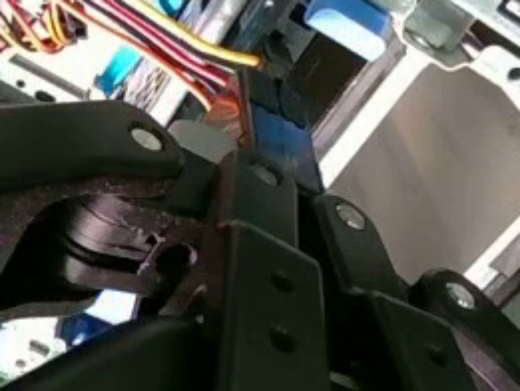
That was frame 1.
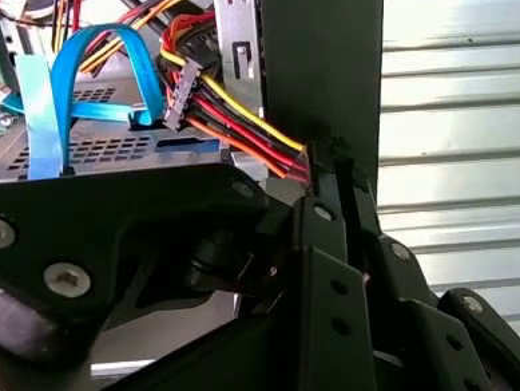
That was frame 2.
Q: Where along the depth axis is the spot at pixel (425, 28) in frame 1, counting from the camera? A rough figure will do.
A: It's about 0.17 m away.
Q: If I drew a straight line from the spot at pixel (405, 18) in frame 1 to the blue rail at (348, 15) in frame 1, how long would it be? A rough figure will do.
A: They're about 0.02 m apart.
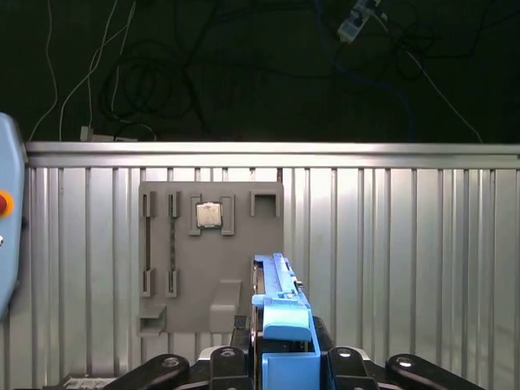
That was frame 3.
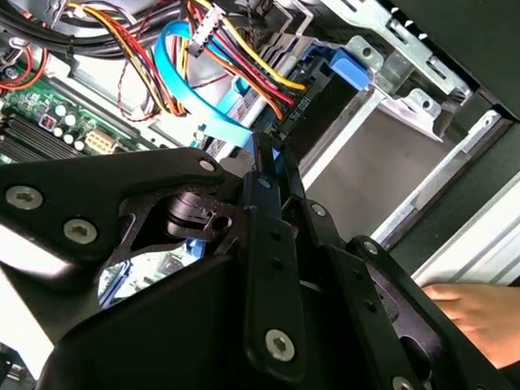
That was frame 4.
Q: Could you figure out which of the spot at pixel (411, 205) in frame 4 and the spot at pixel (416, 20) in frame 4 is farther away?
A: The more distant is the spot at pixel (411, 205) in frame 4.
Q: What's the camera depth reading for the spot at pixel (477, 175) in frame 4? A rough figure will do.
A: Roughly 0.16 m from the viewpoint.
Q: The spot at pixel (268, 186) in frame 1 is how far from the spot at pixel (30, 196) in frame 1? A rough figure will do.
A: 0.04 m
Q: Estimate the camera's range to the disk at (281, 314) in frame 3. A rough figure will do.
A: 0.13 m.
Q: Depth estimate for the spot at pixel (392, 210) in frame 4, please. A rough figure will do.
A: It's roughly 0.18 m from the lens.
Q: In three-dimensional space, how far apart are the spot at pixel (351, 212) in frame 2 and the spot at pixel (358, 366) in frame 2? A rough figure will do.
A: I get 0.07 m.
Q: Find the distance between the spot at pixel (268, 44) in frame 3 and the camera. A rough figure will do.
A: Close to 1.31 m.
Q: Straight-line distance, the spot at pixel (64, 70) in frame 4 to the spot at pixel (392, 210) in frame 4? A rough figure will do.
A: Looks like 0.25 m.
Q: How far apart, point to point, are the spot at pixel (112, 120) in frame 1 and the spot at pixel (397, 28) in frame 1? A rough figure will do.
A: Approximately 0.07 m.
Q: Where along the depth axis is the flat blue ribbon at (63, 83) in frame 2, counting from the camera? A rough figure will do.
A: Roughly 0.15 m from the viewpoint.
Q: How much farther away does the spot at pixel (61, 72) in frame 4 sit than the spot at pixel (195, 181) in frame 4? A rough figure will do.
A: It's 0.17 m deeper.
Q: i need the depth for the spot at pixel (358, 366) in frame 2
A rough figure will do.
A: The camera is 0.08 m from the spot at pixel (358, 366) in frame 2.
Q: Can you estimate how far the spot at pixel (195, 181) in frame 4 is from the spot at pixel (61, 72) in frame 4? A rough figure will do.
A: My estimate is 0.23 m.
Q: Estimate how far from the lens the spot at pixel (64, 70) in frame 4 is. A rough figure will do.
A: The depth is 0.27 m.
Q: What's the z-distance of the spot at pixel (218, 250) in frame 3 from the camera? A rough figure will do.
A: I'd say 0.47 m.
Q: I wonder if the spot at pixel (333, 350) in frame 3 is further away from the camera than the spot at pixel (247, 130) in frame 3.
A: no
